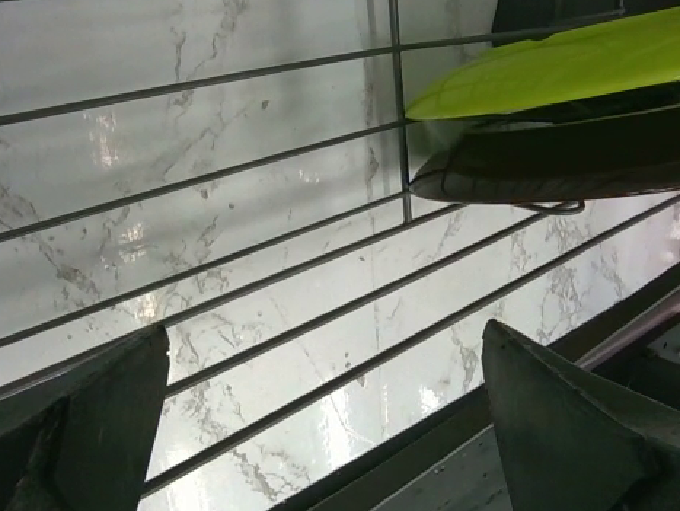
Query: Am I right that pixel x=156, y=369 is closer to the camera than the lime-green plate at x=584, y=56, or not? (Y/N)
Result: Y
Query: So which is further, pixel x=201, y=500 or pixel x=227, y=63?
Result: pixel x=201, y=500
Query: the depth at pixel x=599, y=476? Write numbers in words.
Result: eight centimetres
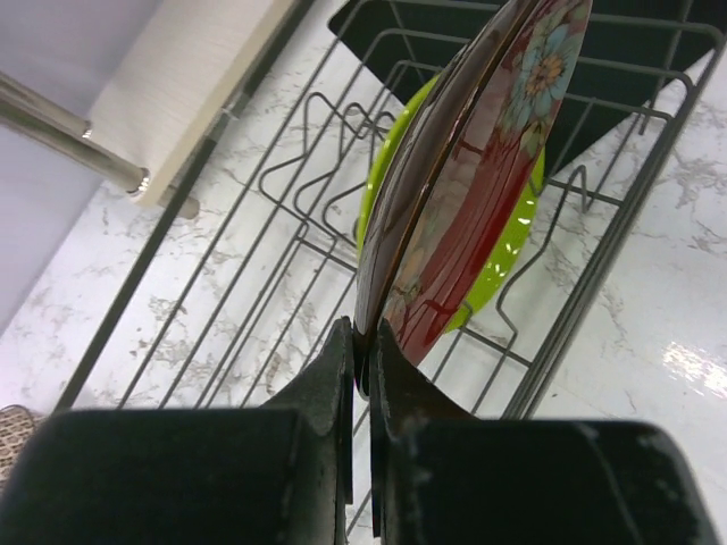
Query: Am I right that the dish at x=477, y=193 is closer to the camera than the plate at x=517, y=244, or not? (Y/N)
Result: Y
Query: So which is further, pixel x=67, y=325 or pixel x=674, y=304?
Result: pixel x=67, y=325
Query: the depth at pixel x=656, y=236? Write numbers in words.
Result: twenty-seven centimetres
